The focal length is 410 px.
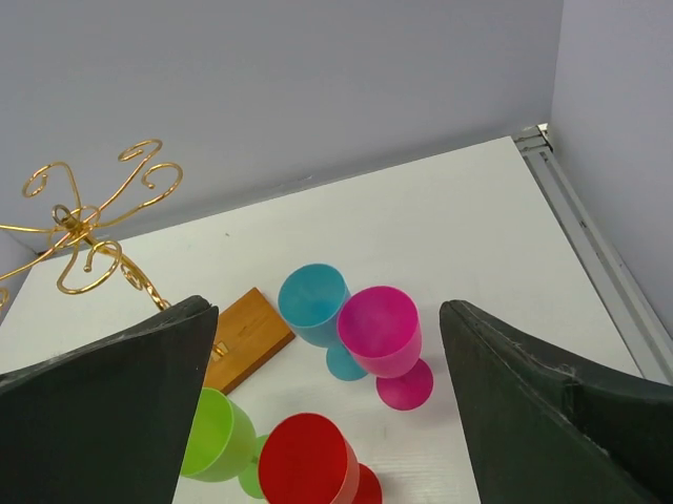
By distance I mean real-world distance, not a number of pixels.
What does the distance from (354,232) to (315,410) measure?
30.6cm

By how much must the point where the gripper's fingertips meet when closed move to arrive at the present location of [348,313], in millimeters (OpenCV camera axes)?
(18, 50, 291)

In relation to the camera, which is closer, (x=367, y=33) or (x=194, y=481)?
(x=194, y=481)

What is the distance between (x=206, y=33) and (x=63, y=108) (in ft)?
1.00

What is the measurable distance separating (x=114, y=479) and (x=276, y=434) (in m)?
0.32

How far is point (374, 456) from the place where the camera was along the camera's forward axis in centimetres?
49.2

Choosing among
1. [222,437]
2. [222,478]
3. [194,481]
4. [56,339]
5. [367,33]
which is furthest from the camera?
[56,339]

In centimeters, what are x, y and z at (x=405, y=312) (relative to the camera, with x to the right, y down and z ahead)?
(7.4, 6.6, 42.9)

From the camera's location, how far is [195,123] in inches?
29.65

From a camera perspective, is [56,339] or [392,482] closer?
[392,482]

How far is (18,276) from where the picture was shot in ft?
3.14

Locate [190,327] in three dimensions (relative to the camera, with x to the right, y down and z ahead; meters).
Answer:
(-0.042, 0.023, 0.121)

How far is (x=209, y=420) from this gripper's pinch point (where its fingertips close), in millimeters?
351

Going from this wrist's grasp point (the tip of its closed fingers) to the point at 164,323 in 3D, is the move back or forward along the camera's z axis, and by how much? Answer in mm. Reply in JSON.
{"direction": "back", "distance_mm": 43}

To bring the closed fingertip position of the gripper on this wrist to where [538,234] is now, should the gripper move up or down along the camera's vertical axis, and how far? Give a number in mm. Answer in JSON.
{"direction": "up", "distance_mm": 40}

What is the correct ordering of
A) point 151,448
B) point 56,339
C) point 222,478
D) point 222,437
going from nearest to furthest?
point 151,448 < point 222,478 < point 222,437 < point 56,339

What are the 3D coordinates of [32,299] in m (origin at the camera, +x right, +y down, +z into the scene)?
(-0.653, 0.110, 0.883)

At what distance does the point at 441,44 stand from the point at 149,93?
493 millimetres

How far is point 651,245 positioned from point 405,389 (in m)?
0.35

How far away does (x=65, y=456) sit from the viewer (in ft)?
0.21

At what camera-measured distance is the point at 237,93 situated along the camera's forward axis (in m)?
0.71

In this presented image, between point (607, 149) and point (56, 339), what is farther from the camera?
point (56, 339)

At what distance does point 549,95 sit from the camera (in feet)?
2.37

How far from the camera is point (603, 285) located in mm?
546

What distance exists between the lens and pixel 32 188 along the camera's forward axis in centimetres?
86.1

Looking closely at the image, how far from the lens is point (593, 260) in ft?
1.89

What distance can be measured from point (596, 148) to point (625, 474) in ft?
2.15
